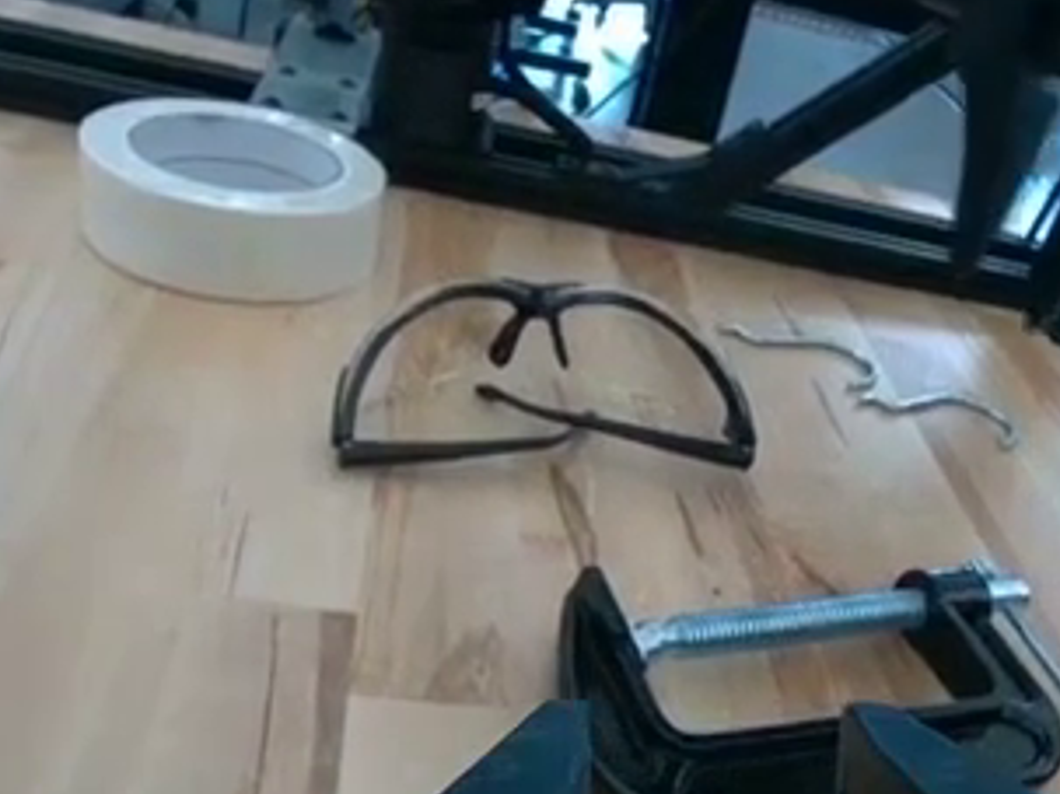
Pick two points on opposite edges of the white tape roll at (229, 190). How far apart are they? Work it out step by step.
Physical span ≈ 10.6 cm
Edges: (87, 188), (380, 213)
Span in pixels = √((380 - 87)² + (213 - 188)²) = 294 px
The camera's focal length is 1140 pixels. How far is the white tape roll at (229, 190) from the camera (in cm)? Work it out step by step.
Depth = focal length × physical span / span in pixels = 1140 × 10.6 / 294 = 41.1 cm
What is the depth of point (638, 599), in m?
0.34
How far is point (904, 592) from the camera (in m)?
0.35
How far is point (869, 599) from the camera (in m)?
0.35
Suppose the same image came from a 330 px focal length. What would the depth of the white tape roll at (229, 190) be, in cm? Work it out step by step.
Depth = focal length × physical span / span in pixels = 330 × 10.6 / 294 = 11.9 cm
